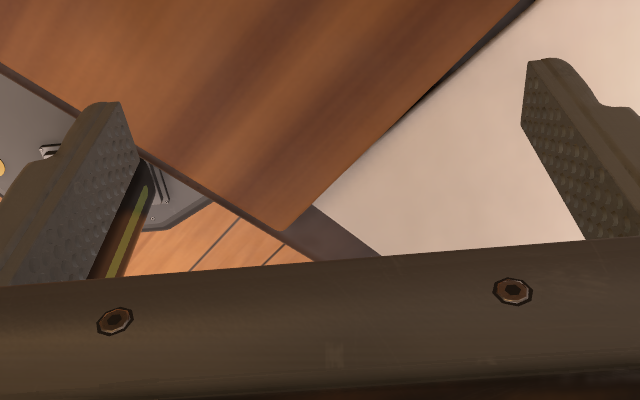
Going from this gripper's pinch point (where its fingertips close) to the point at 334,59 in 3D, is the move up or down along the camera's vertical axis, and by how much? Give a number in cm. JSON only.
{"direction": "up", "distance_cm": 2.5}

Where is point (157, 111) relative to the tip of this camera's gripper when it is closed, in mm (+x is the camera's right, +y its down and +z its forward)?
(-62, -9, 55)

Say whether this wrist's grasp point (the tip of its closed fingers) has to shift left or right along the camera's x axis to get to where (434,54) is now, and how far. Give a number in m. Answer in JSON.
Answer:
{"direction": "right", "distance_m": 0.040}

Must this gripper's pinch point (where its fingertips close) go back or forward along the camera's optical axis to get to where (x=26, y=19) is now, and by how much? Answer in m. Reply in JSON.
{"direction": "forward", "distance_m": 0.034}

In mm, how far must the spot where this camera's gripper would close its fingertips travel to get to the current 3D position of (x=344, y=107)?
55

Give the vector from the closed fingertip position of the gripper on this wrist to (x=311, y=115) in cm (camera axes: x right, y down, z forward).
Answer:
(-0.4, -0.7, 5.5)

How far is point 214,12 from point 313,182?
0.08m

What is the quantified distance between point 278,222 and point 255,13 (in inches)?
3.58

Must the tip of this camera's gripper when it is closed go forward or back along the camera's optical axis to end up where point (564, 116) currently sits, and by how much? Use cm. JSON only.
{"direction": "back", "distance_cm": 3.2}

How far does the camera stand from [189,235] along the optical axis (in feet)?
4.53

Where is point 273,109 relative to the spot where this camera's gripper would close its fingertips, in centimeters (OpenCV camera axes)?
(-1.8, -0.9, 5.4)

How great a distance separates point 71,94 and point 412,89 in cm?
12.6

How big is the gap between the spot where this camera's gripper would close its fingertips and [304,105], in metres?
0.05

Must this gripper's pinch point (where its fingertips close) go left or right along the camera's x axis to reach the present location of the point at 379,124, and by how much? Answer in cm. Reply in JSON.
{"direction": "right", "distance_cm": 2.2}

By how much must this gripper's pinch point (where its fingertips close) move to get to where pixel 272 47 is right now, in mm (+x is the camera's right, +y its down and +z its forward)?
(-17, -29, 39)

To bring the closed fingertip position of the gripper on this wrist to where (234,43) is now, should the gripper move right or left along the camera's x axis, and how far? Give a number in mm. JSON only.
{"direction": "left", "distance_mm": 31}

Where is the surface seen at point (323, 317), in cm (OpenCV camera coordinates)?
(0.0, 1.4, 7.1)

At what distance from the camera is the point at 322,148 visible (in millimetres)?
226

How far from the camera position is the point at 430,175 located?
242mm

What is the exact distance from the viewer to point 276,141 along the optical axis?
0.22 m
